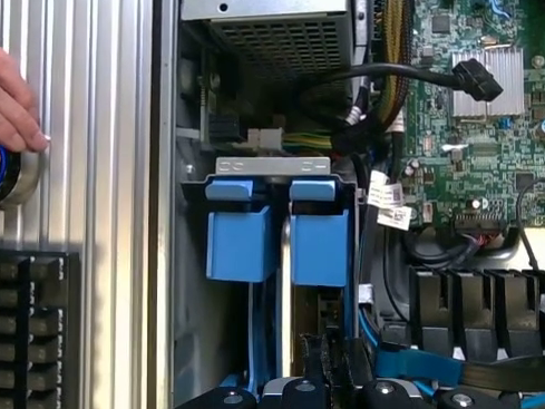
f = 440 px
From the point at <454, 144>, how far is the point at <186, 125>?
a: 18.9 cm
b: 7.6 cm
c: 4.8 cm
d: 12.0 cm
a
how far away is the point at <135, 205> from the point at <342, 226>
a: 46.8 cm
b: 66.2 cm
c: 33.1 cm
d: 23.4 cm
d
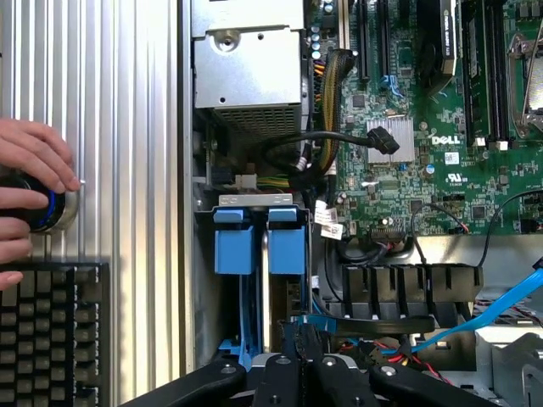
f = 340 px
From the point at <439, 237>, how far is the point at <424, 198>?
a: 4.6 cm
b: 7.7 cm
a
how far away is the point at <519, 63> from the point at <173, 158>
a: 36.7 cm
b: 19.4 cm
a
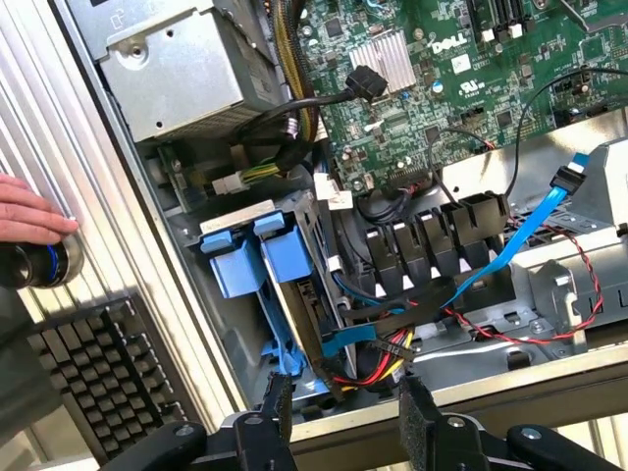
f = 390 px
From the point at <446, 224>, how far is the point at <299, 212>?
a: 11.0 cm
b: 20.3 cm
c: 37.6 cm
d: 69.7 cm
a
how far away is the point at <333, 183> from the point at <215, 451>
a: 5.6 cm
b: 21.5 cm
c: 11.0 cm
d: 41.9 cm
b
